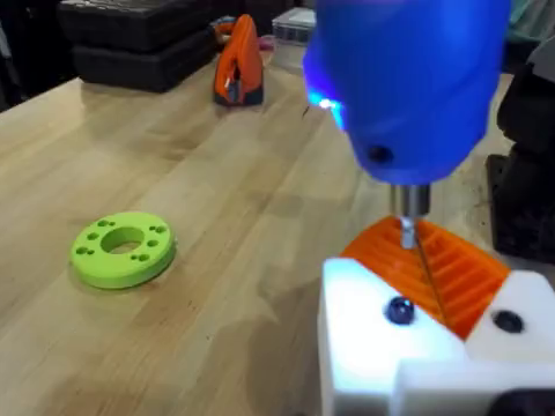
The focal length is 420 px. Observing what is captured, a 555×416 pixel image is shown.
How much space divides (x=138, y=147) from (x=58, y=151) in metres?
0.099

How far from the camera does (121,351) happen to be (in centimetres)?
32.6

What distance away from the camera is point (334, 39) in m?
0.093

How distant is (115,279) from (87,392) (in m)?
0.094

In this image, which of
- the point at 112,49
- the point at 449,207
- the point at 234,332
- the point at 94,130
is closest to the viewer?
the point at 234,332

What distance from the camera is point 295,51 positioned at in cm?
82.3

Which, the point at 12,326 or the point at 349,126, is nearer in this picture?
the point at 349,126

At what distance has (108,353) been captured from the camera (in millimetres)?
325

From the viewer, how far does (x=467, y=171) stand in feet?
1.771

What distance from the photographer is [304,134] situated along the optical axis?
618mm

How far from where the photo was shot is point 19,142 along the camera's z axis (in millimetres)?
585

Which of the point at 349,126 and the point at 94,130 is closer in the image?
the point at 349,126

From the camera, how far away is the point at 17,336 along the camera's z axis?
338 mm

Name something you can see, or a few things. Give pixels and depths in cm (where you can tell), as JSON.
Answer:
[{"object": "screw", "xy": [399, 311]}, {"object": "green disc", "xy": [124, 247], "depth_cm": 41.5}]

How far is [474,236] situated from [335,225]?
147 mm

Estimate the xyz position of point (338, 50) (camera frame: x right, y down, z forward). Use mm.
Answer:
(14, -35, 93)

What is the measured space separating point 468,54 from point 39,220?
0.467 m

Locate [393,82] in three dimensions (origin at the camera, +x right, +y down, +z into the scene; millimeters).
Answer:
(26, -28, 91)
